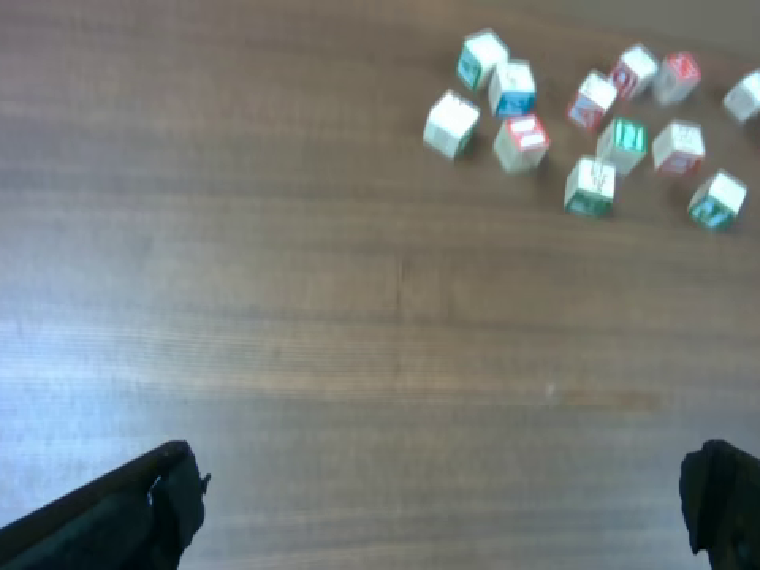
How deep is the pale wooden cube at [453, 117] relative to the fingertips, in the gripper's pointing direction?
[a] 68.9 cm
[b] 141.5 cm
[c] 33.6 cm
[c]
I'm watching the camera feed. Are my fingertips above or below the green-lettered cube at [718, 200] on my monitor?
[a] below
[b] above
[a]
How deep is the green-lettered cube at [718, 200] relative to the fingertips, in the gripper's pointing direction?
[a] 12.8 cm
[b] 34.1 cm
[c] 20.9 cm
[b]
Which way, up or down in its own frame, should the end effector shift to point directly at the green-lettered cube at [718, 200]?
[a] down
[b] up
[a]
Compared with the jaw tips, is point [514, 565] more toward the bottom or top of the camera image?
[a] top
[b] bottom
[b]
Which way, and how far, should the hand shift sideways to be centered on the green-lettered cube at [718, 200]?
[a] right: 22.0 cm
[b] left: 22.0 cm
[a]
